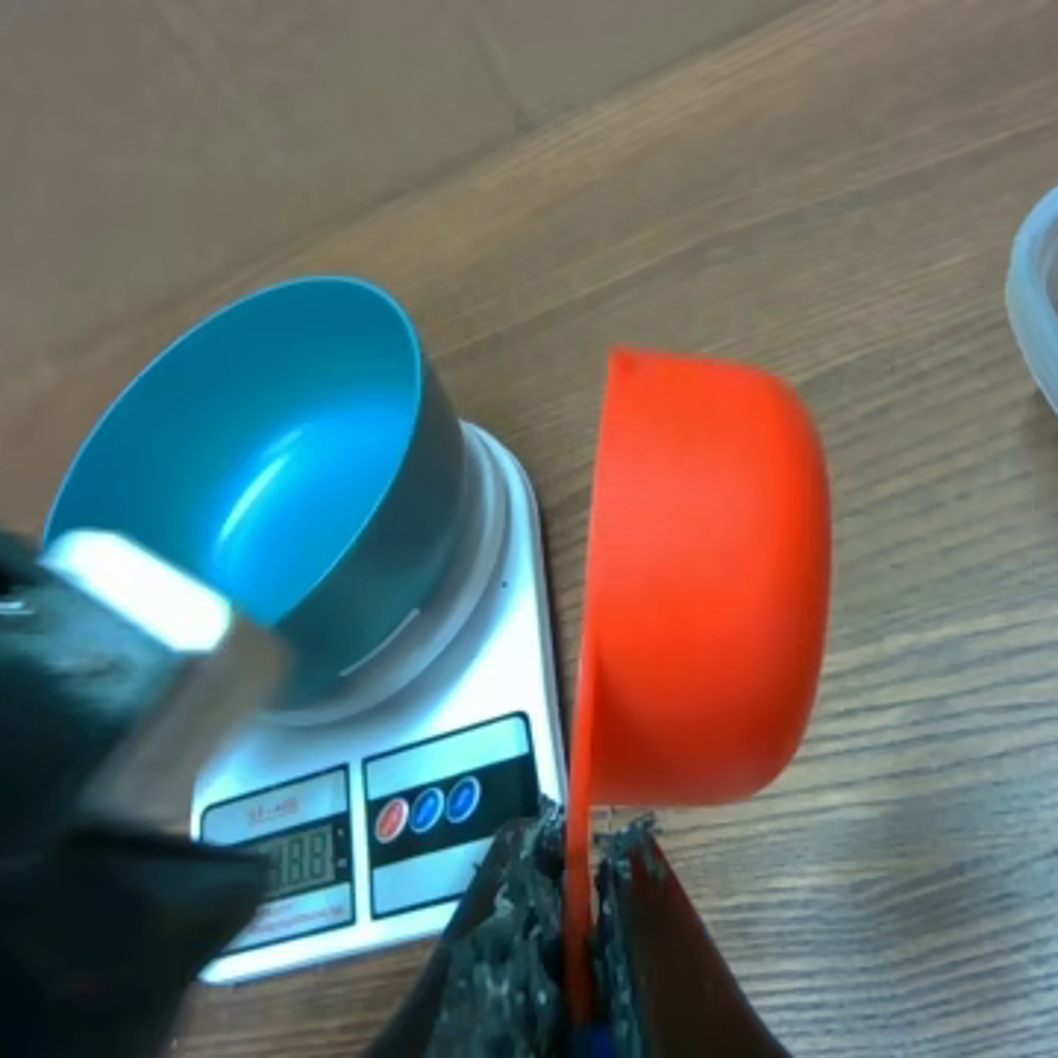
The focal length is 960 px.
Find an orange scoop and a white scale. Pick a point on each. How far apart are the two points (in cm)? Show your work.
Orange scoop: pixel (709, 518), depth ~ 10.5 cm
White scale: pixel (368, 789), depth ~ 33.8 cm
Difference in the image plane ~ 13.3 cm
Depth difference = 33.8 - 10.5 = 23.3 cm
Total distance = sqrt(difference in the image plane**2 + depth difference**2) = sqrt(13.3**2 + 23.3**2) = 26.8 cm
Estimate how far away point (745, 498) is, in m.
0.107
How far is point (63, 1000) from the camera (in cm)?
15.7
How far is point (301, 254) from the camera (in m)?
0.592
